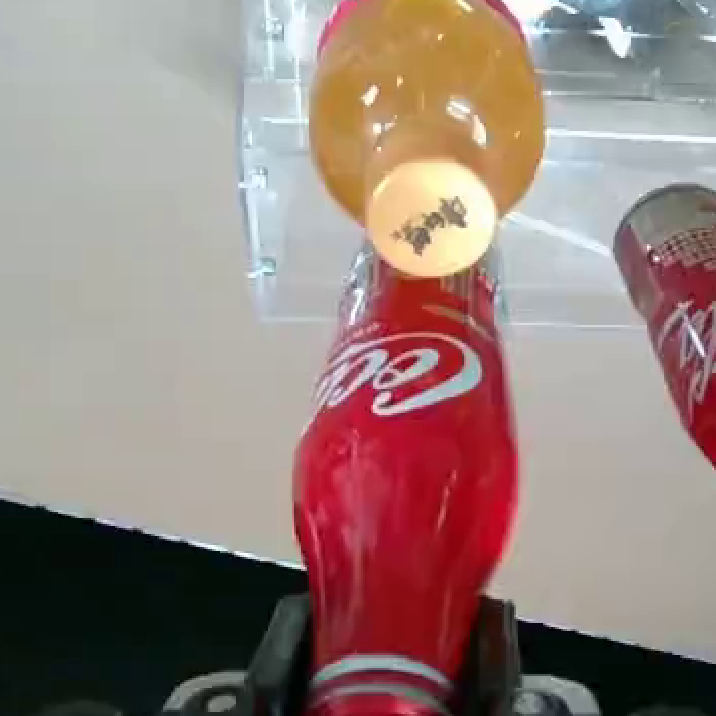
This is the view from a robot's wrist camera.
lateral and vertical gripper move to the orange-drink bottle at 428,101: 0 centimetres to the right; 11 centimetres up
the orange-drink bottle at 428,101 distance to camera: 19 centimetres
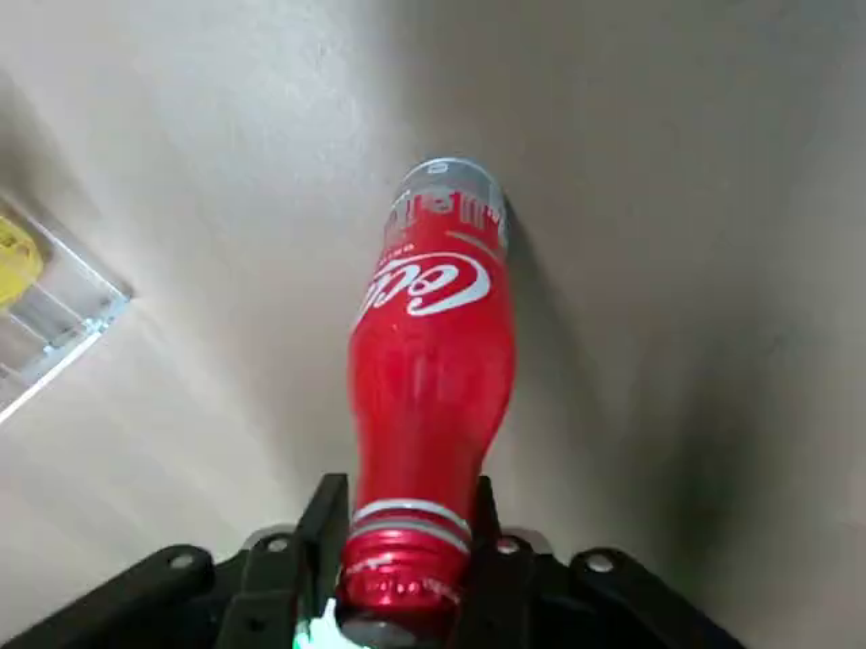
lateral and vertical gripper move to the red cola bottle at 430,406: 1 centimetre to the right; 4 centimetres up
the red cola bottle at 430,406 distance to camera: 13 centimetres
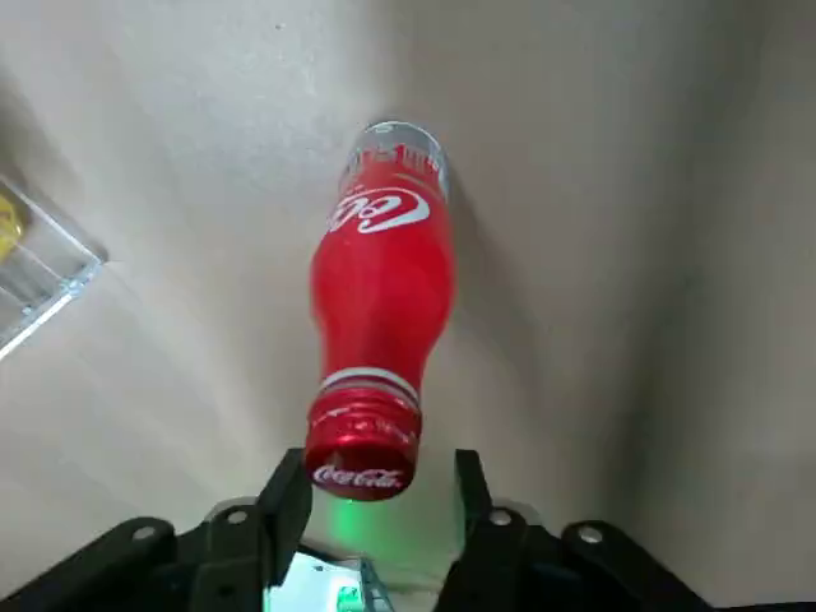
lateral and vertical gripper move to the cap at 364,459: 0 centimetres to the left; 2 centimetres up
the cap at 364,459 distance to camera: 11 centimetres
